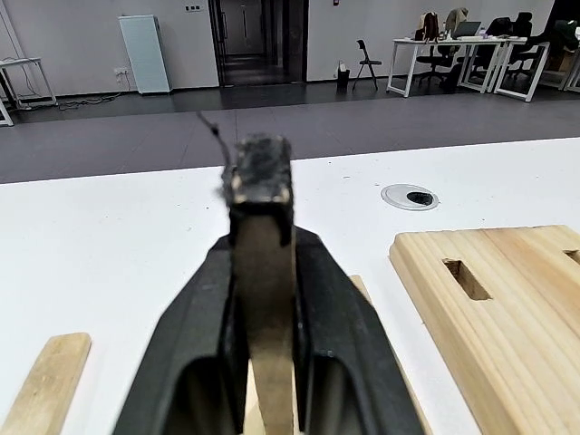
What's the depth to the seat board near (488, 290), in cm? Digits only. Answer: 16.6
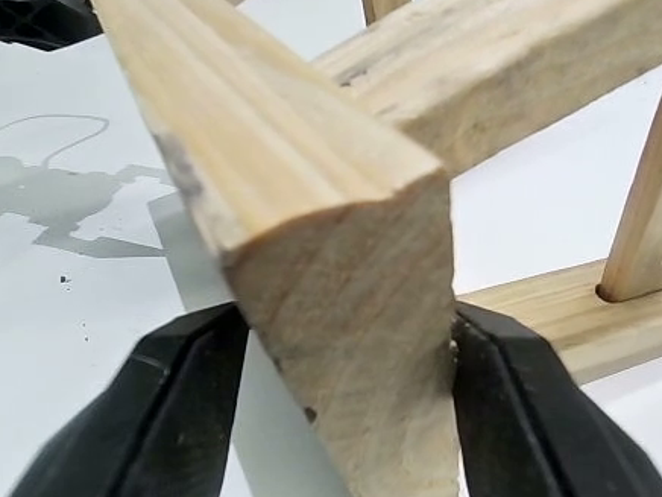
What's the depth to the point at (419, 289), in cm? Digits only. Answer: 6.9
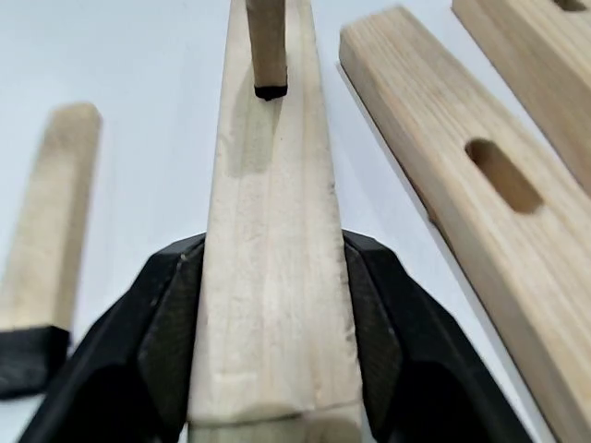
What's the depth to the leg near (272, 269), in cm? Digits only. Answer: 7.6
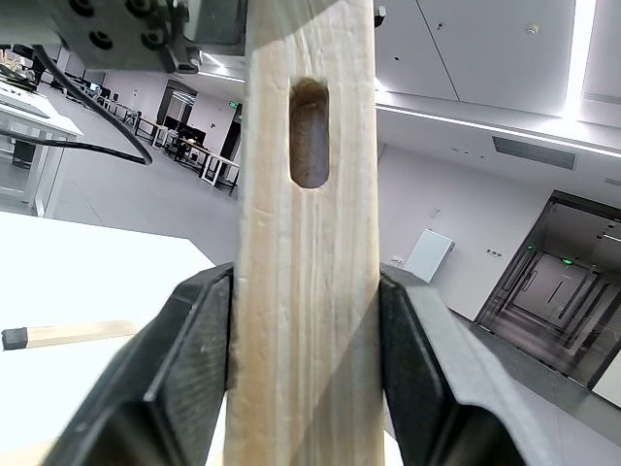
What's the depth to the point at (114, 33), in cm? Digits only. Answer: 10.4
